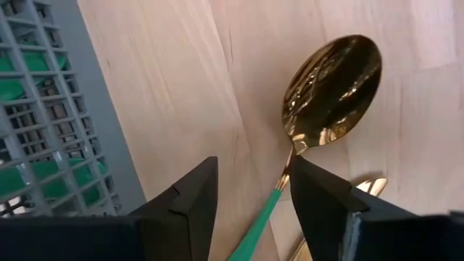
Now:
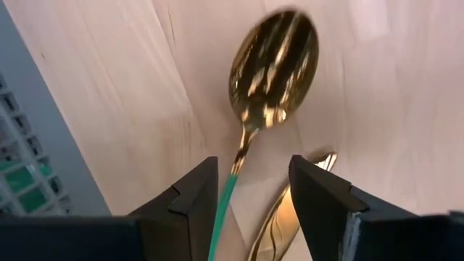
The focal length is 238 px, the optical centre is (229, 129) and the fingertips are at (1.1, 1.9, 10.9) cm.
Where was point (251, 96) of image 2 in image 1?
[303, 115]
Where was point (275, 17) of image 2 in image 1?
[337, 43]
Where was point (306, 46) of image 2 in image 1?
[367, 69]
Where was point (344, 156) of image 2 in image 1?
[394, 182]
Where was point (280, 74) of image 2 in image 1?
[337, 95]
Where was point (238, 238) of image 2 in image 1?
[273, 254]
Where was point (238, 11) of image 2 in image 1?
[299, 39]
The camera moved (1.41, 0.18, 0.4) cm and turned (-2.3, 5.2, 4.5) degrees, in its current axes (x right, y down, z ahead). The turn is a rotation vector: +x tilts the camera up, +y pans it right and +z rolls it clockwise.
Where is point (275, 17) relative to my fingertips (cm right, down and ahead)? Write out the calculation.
Same point in image 1: (337, 43)
Lens distortion: small
Without the rotation = (337, 43) rotated by (2.3, -5.2, -4.5) degrees = (306, 28)
Disparity in x = 306 - 275 = 31 px
Pixels from centre = 306 - 229 = 77 px
Depth = (focal length × move right - pixels from centre × move ahead) / disparity = (238 × 1.41 - 77 × 0.4) / 31 = (335.58 - 30.8) / 31 = 304.78 / 31 = 9.8 cm
Right of the camera = (x - centre x) × depth / focal length = (275 - 229) × 9.8 / 238 = 1.9 cm
Down from the camera = (y - centre y) × depth / focal length = (17 - 129) × 9.8 / 238 = -4.6 cm
Offset = (right, down, depth) - fingertips = (1.9, -4.6, 9.8) - (1.1, 1.9, 10.9) = (0.8, -6.5, -1.1) cm
Is that point where the fingertips would close? no
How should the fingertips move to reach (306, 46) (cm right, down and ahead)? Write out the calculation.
Same point in image 1: (367, 69)
Lens distortion: small
Without the rotation = (367, 69) rotated by (2.3, -5.2, -4.5) degrees = (336, 52)
Disparity in x = 336 - 306 = 30 px
Pixels from centre = 336 - 229 = 107 px
Depth = (focal length × move right - pixels from centre × move ahead) / disparity = (238 × 1.41 - 107 × 0.4) / 30 = (335.58 - 42.8) / 30 = 292.78 / 30 = 9.8 cm
Right of the camera = (x - centre x) × depth / focal length = (306 - 229) × 9.8 / 238 = 3.2 cm
Down from the camera = (y - centre y) × depth / focal length = (46 - 129) × 9.8 / 238 = -3.4 cm
Offset = (right, down, depth) - fingertips = (3.2, -3.4, 9.8) - (1.1, 1.9, 10.9) = (2.1, -5.3, -1.1) cm
Is that point where the fingertips would close? no
